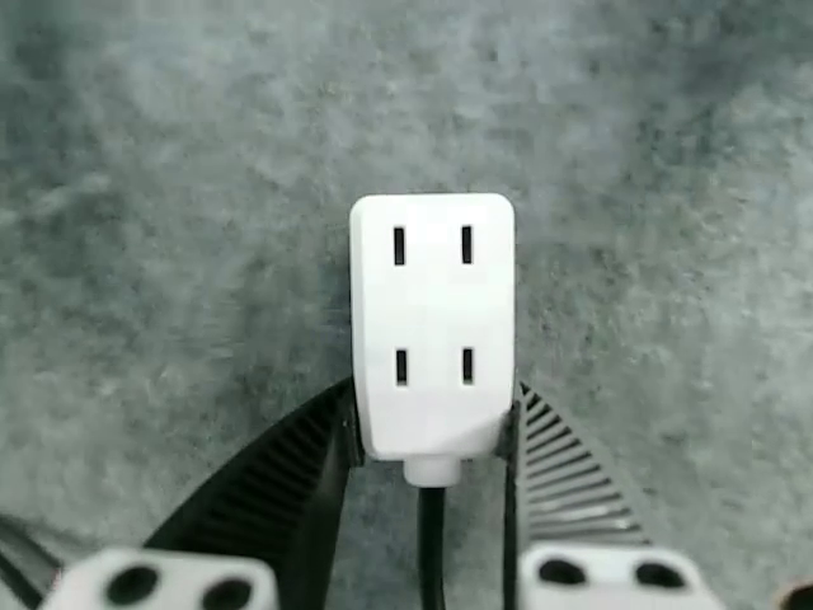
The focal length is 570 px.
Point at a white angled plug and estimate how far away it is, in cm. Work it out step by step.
Location: (430, 254)
Endpoints: (432, 195), (432, 486)
Size in pixels = 486 - 195 = 291 px
Actual size: about 6.0 cm
Depth = focal length * actual size / size in pixels = 570 * 6.0 / 291 = 11.8 cm
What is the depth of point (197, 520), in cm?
8.5
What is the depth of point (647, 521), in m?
0.08
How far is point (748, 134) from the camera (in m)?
0.11
